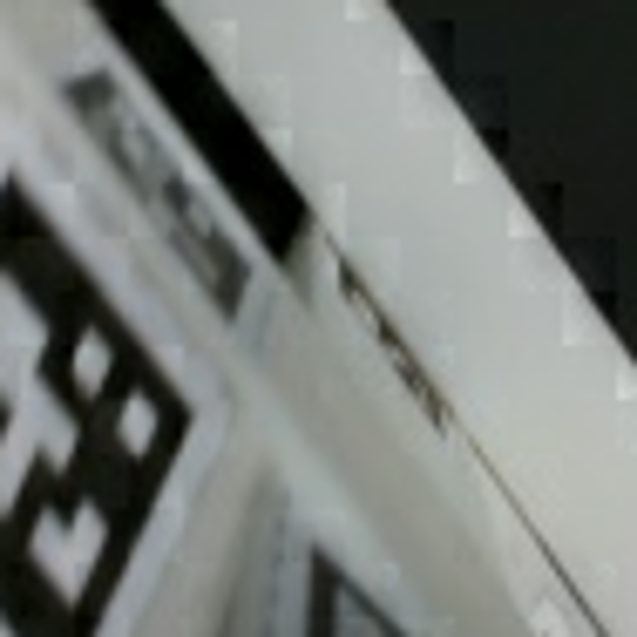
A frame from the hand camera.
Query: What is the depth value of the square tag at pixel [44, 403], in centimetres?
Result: 9.6 centimetres
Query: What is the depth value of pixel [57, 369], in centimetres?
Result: 9.6 centimetres
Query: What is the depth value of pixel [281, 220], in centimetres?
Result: 18.3 centimetres
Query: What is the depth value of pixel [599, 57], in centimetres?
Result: 18.6 centimetres
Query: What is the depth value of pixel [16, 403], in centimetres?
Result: 9.6 centimetres
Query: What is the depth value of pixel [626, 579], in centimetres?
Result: 16.7 centimetres
